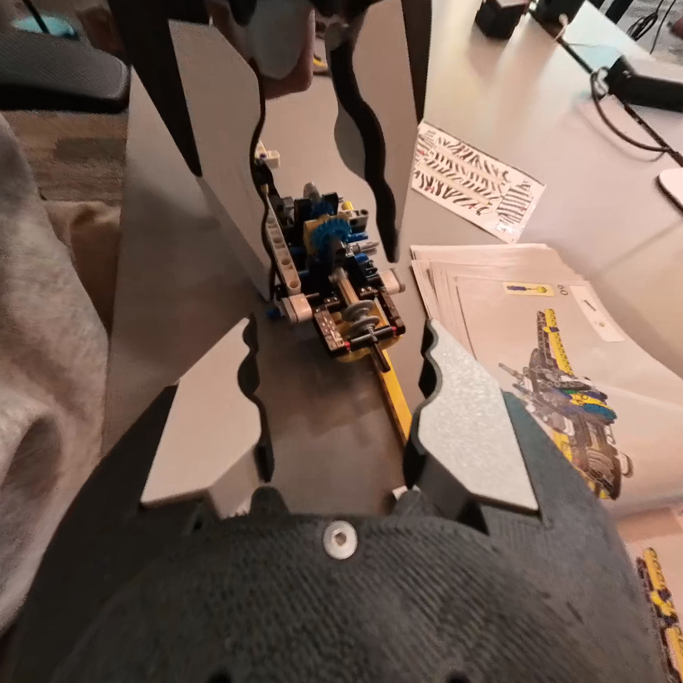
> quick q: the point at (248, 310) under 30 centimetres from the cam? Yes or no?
Yes
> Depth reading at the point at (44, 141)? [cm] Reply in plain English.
Estimated at 116.8 centimetres.
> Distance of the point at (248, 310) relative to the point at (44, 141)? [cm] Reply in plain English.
Estimated: 170.8 centimetres.
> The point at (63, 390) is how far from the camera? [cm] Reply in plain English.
14.9 centimetres or so.
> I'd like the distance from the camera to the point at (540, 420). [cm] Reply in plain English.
Approximately 15.8 centimetres.
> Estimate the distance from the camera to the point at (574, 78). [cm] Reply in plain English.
It's about 39.7 centimetres away.
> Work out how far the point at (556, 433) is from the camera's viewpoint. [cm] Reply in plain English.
Looks like 15.3 centimetres.
